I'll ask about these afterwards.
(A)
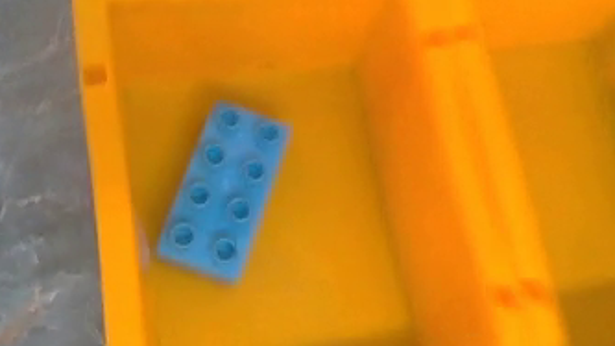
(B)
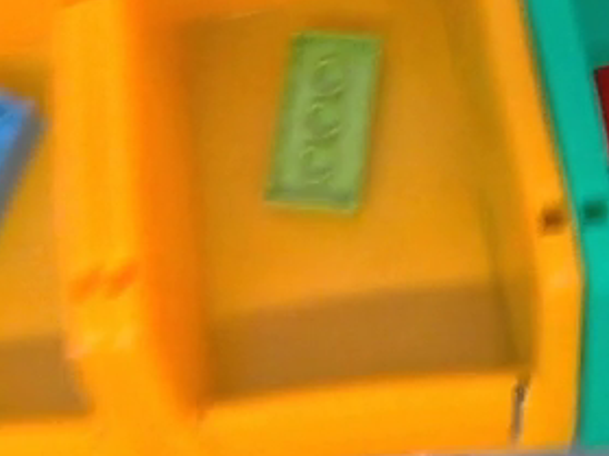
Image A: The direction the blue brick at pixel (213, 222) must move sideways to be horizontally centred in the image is right.
